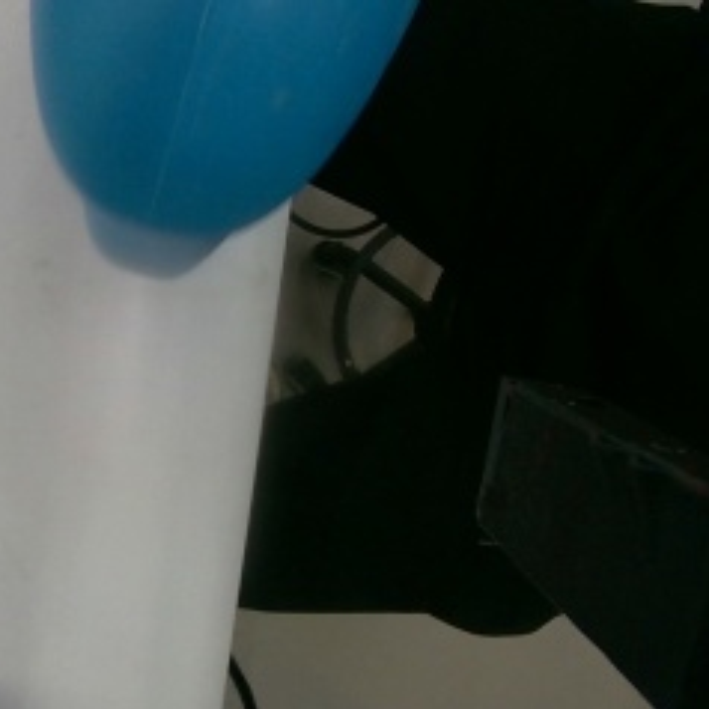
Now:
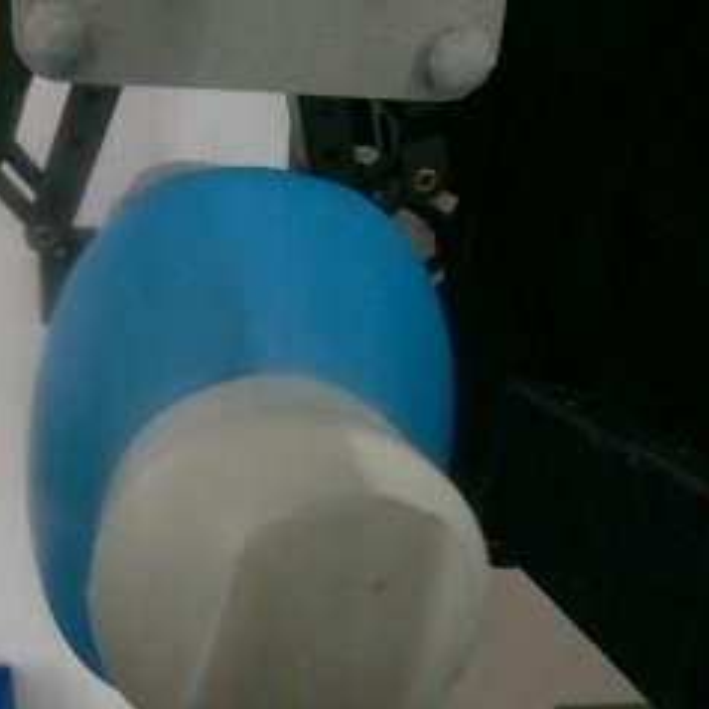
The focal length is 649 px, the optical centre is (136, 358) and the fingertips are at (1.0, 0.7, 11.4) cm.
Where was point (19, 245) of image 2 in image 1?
[32, 241]
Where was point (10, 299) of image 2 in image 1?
[15, 292]
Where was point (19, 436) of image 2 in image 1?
[11, 431]
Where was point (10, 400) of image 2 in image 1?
[3, 391]
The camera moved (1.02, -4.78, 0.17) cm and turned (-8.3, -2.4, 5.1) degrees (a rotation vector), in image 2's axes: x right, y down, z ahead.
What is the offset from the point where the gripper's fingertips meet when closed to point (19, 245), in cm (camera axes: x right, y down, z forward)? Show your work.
Same point in image 1: (32, 241)
Lens distortion: small
With the camera's turn undone = (32, 241) rotated by (8.3, 2.4, -5.1) degrees = (42, 151)
Disparity in y = 151 - 245 = -94 px
Pixels from centre = 151 - 358 = -207 px
Depth = (focal length * move down - pixels from centre * move ahead) / disparity = (649 * (-4.78) - (-207) * 0.17) / (-94) = (-3102.22 - (-35.19)) / (-94) = -3067.03 / (-94) = 32.6 cm
Right of the camera = (x - centre x) * depth / focal length = (19 - 136) * 32.6 / 649 = -5.9 cm
Down from the camera = (y - centre y) * depth / focal length = (245 - 358) * 32.6 / 649 = -5.7 cm
Offset = (right, down, depth) - fingertips = (-5.9, -5.7, 32.6) - (1.0, 0.7, 11.4) = (-6.9, -6.4, 21.2) cm
If I closed now, would that point be between the fingertips? no
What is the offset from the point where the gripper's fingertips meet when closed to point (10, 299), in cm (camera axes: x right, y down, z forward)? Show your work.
Same point in image 1: (15, 292)
Lens distortion: small
With the camera's turn undone = (15, 292) rotated by (8.3, 2.4, -5.1) degrees = (31, 206)
Disparity in y = 206 - 299 = -93 px
Pixels from centre = 206 - 358 = -152 px
Depth = (focal length * move down - pixels from centre * move ahead) / disparity = (649 * (-4.78) - (-152) * 0.17) / (-93) = (-3102.22 - (-25.84)) / (-93) = -3076.38 / (-93) = 33.1 cm
Right of the camera = (x - centre x) * depth / focal length = (10 - 136) * 33.1 / 649 = -6.4 cm
Down from the camera = (y - centre y) * depth / focal length = (299 - 358) * 33.1 / 649 = -3.0 cm
Offset = (right, down, depth) - fingertips = (-6.4, -3.0, 33.1) - (1.0, 0.7, 11.4) = (-7.4, -3.7, 21.7) cm
If I closed now, would that point be between the fingertips? no
